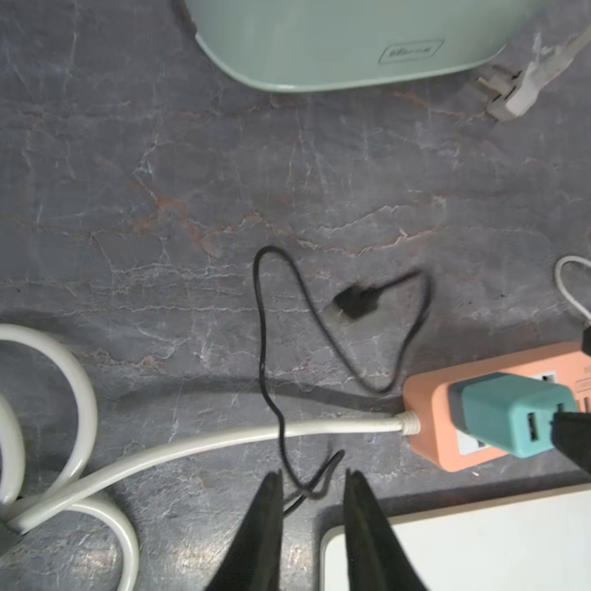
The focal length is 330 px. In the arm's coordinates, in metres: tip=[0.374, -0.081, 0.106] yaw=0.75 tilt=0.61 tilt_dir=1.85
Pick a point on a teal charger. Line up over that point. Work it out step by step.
Teal charger: at (504, 407)
Where the gripper would land: (258, 403)
Error right in the image ≈ 0.105 m
Error up in the image ≈ 0.006 m
Image right, in the arm's axes = (cos(yaw), sin(yaw)) = (cos(0.75), sin(0.75)) = (0.732, 0.682)
Image up, in the arm's axes = (-sin(yaw), cos(yaw)) = (-0.682, 0.732)
Move = error right * image right + error up * image up = 0.105 * (0.732, 0.682) + 0.006 * (-0.682, 0.732) = (0.073, 0.076) m
New position = tip + move = (0.374, -0.081) + (0.073, 0.076) = (0.447, -0.005) m
Length of the move = sqrt(0.073^2 + 0.076^2) = 0.105 m
Lined up already (within 0.02 m)? 0.105 >= 0.02, so no
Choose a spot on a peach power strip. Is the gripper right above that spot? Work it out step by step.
Peach power strip: at (559, 364)
Where the gripper would land: (258, 403)
Error right in the image ≈ 0.177 m
Error up in the image ≈ 0.020 m
Image right, in the arm's axes = (cos(yaw), sin(yaw)) = (cos(0.75), sin(0.75)) = (0.732, 0.682)
Image up, in the arm's axes = (-sin(yaw), cos(yaw)) = (-0.682, 0.732)
Move = error right * image right + error up * image up = 0.177 * (0.732, 0.682) + 0.020 * (-0.682, 0.732) = (0.116, 0.135) m
New position = tip + move = (0.374, -0.081) + (0.116, 0.135) = (0.490, 0.054) m
Length of the move = sqrt(0.116^2 + 0.135^2) = 0.178 m
Lined up (within 0.02 m)? 0.178 >= 0.02, so no
